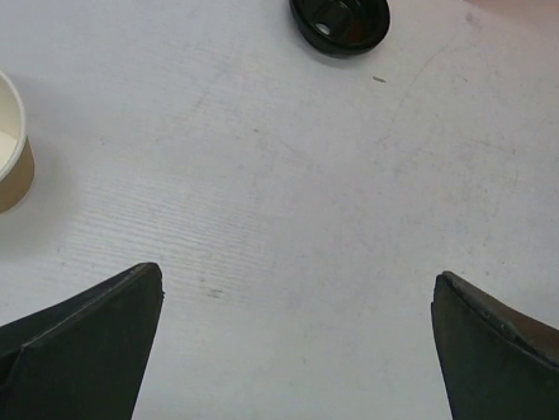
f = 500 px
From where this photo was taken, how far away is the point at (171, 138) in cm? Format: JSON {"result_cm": 38.0}
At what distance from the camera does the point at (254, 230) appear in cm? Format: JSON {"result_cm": 38.1}
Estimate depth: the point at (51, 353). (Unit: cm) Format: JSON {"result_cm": 9.0}
